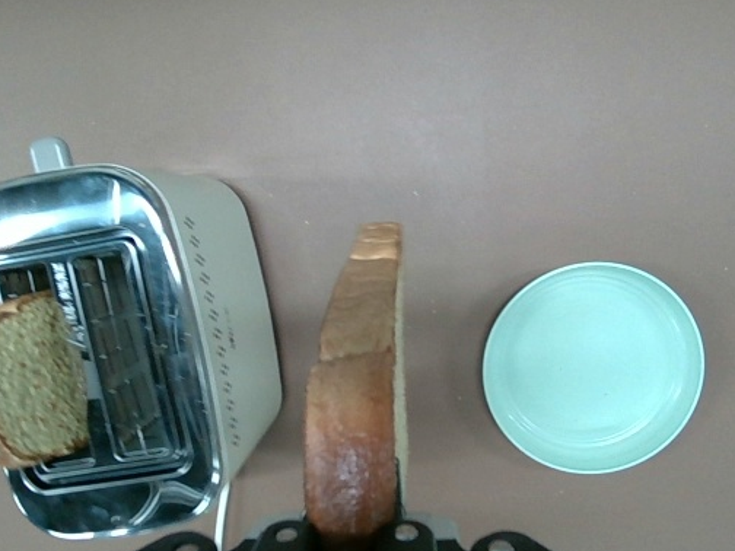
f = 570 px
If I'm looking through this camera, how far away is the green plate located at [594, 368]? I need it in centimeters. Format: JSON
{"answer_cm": 51.8}

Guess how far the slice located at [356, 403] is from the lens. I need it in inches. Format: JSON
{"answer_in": 4.6}

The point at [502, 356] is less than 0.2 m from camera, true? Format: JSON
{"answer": false}

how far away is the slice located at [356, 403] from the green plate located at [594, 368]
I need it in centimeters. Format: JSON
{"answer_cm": 45.9}

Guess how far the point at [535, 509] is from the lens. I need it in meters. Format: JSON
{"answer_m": 0.549}

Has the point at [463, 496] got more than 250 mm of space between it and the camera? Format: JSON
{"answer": true}

